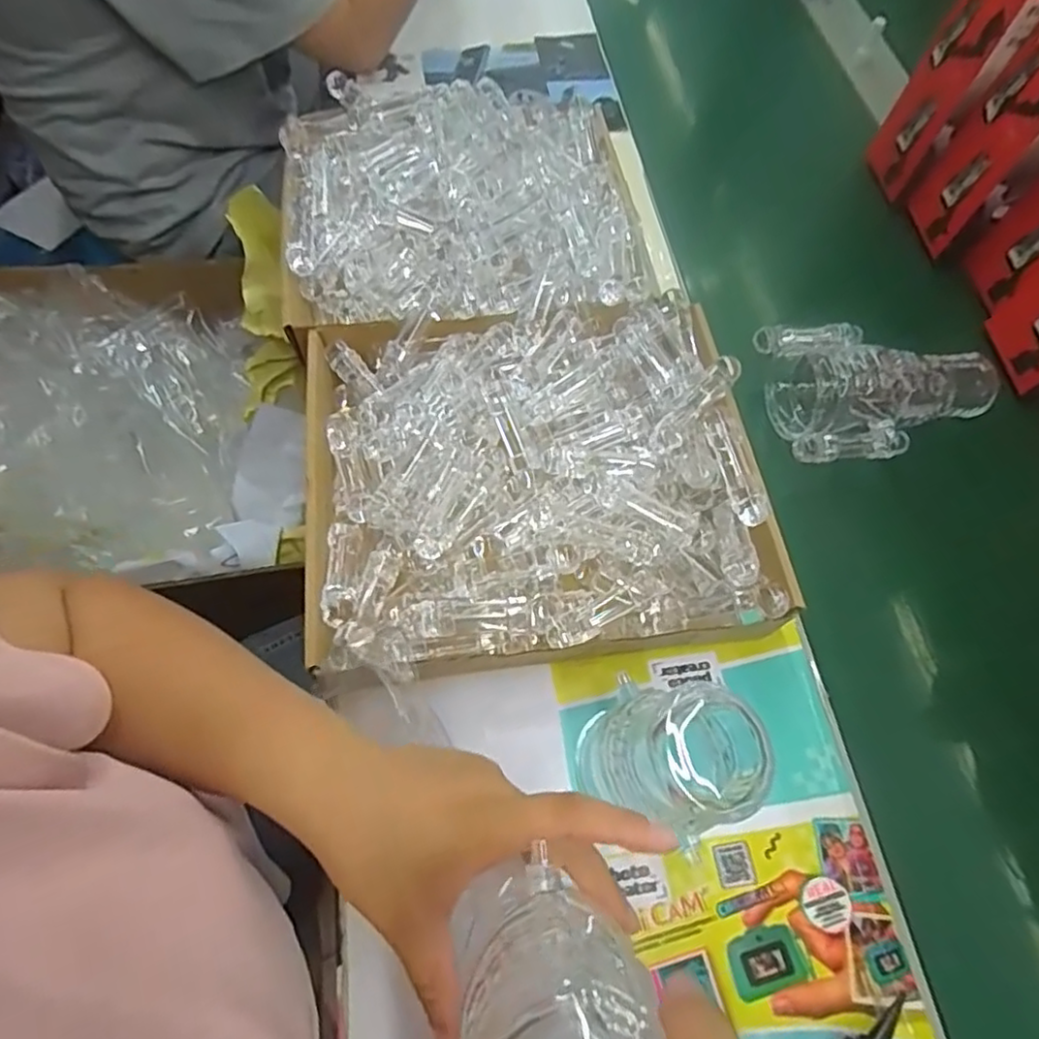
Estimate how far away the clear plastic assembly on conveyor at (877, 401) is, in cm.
53.3
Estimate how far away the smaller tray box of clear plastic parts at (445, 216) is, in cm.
56.6
